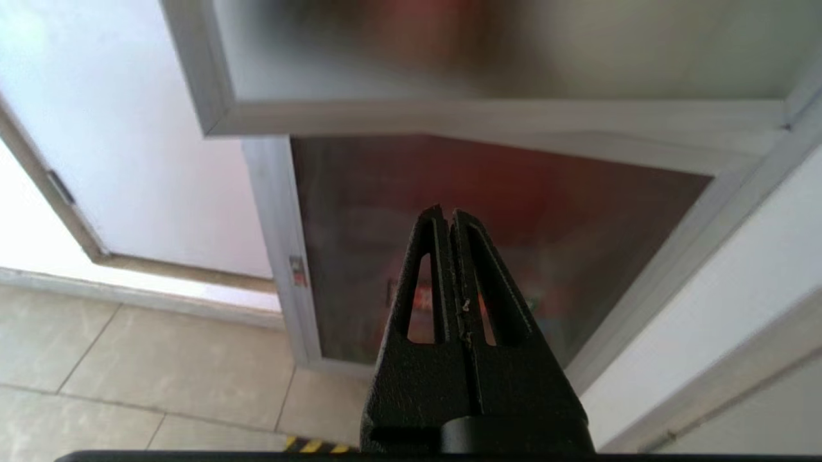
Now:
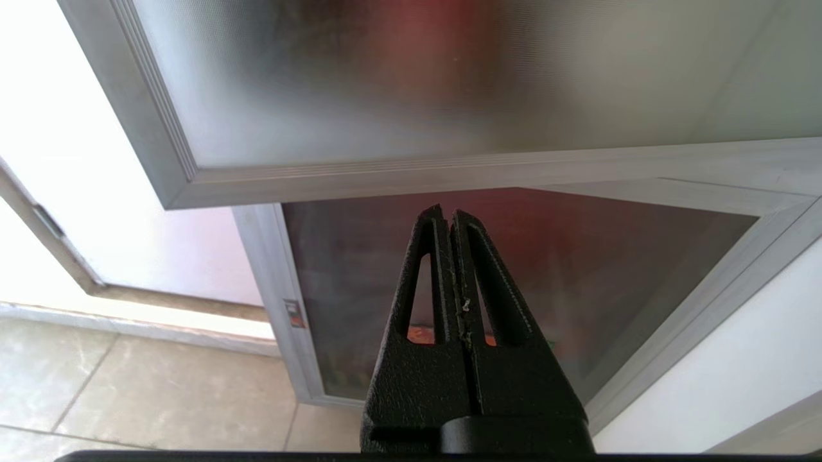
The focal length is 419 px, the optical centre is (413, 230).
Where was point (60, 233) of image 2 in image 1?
[71, 200]
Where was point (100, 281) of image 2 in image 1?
[106, 250]
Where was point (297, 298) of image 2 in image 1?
[301, 254]
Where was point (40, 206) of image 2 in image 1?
[53, 172]
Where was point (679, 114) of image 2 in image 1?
[640, 72]
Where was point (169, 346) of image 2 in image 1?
[170, 316]
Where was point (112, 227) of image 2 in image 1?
[122, 195]
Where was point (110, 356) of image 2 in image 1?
[113, 324]
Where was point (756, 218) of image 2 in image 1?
[712, 178]
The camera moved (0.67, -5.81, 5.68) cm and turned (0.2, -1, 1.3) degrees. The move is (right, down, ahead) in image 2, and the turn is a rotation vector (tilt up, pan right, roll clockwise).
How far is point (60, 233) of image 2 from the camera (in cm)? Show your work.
Match in image 1: (71, 200)
Lens distortion: small
With the camera's turn undone = (71, 200) rotated by (-0.2, 1, -1.3) degrees = (83, 209)
Disparity in y = 209 - 233 = -24 px
Pixels from centre = 209 - 230 = -21 px
Depth = (focal length × move down - pixels from centre × move ahead) / disparity = (419 × (-5.81) - (-21) × 5.68) / (-24) = (-2434.39 - (-119.28)) / (-24) = -2315.11 / (-24) = 96.5 cm
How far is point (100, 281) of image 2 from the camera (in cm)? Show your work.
Match in image 1: (106, 250)
Lens distortion: small
With the camera's turn undone = (106, 250) rotated by (-0.2, 1, -1.3) degrees = (118, 258)
Disparity in y = 258 - 281 = -23 px
Pixels from centre = 258 - 230 = 28 px
Depth = (focal length × move down - pixels from centre × move ahead) / disparity = (419 × (-5.81) - 28 × 5.68) / (-23) = (-2434.39 - 159.04) / (-23) = -2593.43 / (-23) = 112.8 cm
